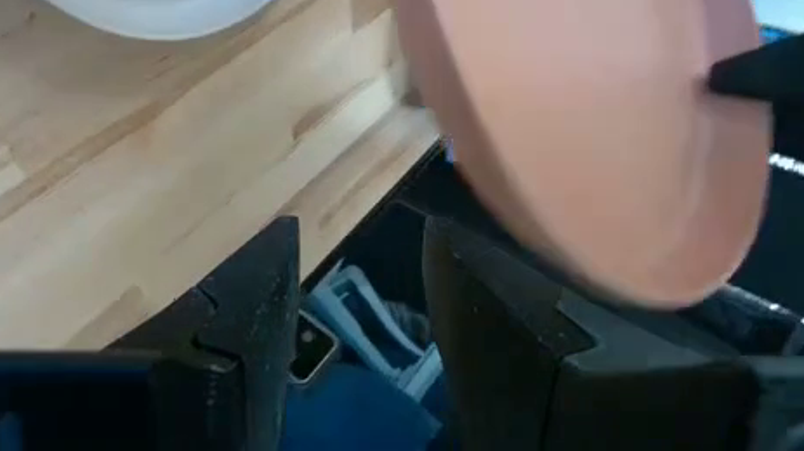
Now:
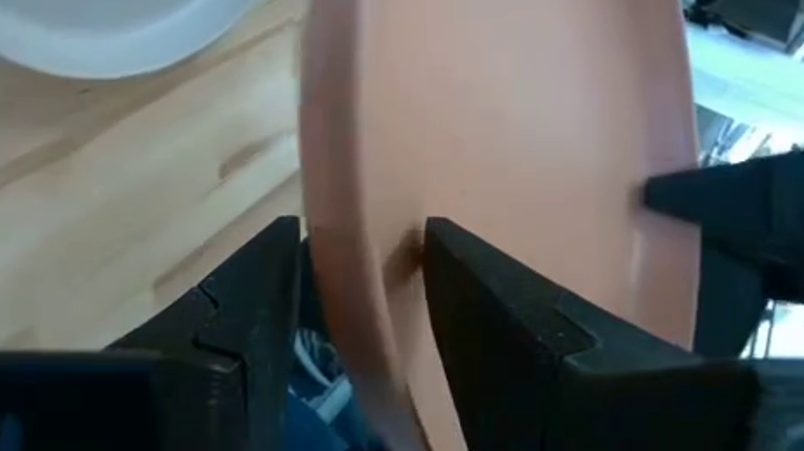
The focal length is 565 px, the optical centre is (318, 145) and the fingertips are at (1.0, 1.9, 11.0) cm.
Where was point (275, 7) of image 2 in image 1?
out of view
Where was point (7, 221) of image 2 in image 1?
[108, 184]
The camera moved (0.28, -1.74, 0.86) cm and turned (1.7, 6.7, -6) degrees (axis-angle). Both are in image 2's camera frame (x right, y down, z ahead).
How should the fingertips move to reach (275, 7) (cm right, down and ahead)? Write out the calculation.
Same point in image 1: out of view, so can't triangulate
Estimated depth ≈ 30.8 cm
Right of the camera = (x - centre x) · depth / focal length = (275 - 318) · 30.8 / 565 = -2.3 cm
Down from the camera = (y - centre y) · depth / focal length = (7 - 145) · 30.8 / 565 = -7.5 cm
From the fingertips = (right, down, depth) - fingertips = (-2.3, -7.5, 30.8) - (1.0, 1.9, 11.0) = (-3.3, -9.4, 19.8) cm
If I closed now, would that point be between the fingertips? no
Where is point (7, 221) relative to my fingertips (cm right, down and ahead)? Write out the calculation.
Same point in image 1: (108, 184)
Lens distortion: small
Corrected for the turn = (108, 184) rotated by (-1.7, -6.7, 6) degrees = (25, 176)
Parallax in y = 176 - 221 = -45 px
Pixels from centre = 176 - 145 = 31 px
Depth = (focal length · move down - pixels from centre · move ahead) / parallax = (565 · (-1.74) - 31 · 0.86) / (-45) = (-983.1 - 26.66) / (-45) = -1009.76 / (-45) = 22.4 cm
Right of the camera = (x - centre x) · depth / focal length = (7 - 318) · 22.4 / 565 = -12.3 cm
Down from the camera = (y - centre y) · depth / focal length = (221 - 145) · 22.4 / 565 = 3.0 cm
From the fingertips = (right, down, depth) - fingertips = (-12.3, 3.0, 22.4) - (1.0, 1.9, 11.0) = (-13.3, 1.1, 11.4) cm
If I closed now, would that point be between the fingertips? no
